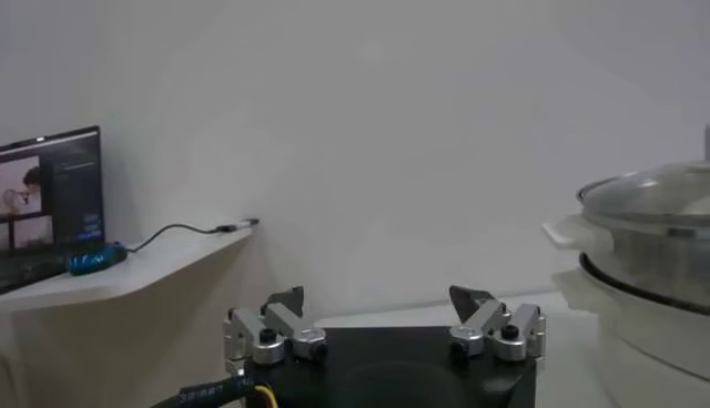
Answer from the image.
The distance between the camera and the steamer at (655, 299) comes out to 11.2 in.
The scene depth at the lit screen at (49, 189) is 28.6 in.
The spot at pixel (103, 60) appears at a camera distance of 28.7 in.
The camera sees the spot at pixel (178, 371) at a depth of 31.8 in.
